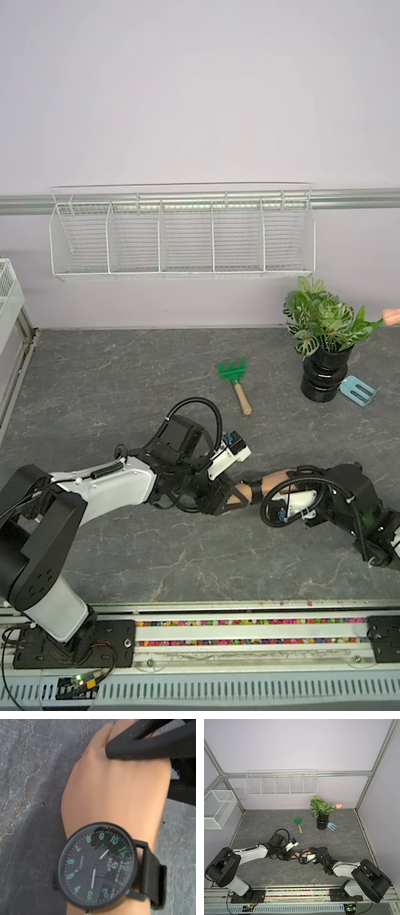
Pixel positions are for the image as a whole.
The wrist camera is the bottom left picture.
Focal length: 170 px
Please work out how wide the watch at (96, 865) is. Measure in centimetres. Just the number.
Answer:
4.0
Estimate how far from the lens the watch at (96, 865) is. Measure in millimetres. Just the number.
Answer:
90
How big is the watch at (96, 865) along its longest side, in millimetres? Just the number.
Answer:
58
